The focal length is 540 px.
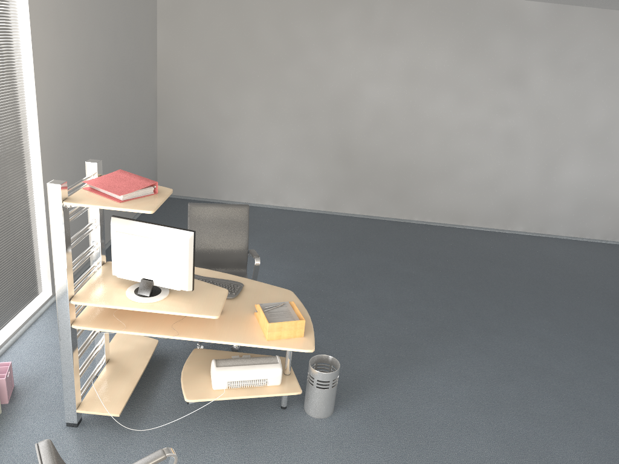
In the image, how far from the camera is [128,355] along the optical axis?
3814mm

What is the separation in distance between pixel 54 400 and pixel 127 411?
500 millimetres

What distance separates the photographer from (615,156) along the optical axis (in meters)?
7.18

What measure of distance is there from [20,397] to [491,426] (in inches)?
124

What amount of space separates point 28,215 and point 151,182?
1835 mm

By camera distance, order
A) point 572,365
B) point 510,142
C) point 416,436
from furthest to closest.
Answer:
point 510,142
point 572,365
point 416,436

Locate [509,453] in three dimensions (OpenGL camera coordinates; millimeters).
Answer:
(1300, -1438, -3478)

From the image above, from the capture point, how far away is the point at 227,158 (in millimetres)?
7347

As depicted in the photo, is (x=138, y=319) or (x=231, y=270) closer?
(x=138, y=319)

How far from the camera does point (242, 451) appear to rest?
3.27 m

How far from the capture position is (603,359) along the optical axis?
4677 mm

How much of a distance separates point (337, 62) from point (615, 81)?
3.56m

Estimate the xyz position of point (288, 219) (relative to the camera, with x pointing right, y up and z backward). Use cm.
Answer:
(-28, 17, -718)

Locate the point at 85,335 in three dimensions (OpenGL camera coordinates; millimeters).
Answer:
(-1767, -818, -4229)

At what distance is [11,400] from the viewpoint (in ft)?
11.4

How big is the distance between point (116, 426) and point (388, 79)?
5.27m

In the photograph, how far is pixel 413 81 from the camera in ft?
22.7

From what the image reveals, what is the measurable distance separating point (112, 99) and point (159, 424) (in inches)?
139

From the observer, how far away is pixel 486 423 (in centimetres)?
373

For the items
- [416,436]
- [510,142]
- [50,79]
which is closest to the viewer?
[416,436]

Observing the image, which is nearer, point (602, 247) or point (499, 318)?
point (499, 318)

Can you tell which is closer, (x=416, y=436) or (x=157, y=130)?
(x=416, y=436)

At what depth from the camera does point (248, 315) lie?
3346mm
